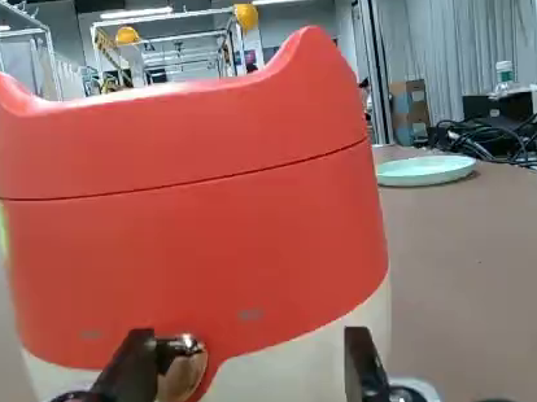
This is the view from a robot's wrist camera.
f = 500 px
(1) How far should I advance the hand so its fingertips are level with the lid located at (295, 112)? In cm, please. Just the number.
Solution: 2.4
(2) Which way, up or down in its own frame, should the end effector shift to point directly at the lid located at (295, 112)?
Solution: up
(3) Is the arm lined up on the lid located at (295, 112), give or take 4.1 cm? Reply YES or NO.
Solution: NO.
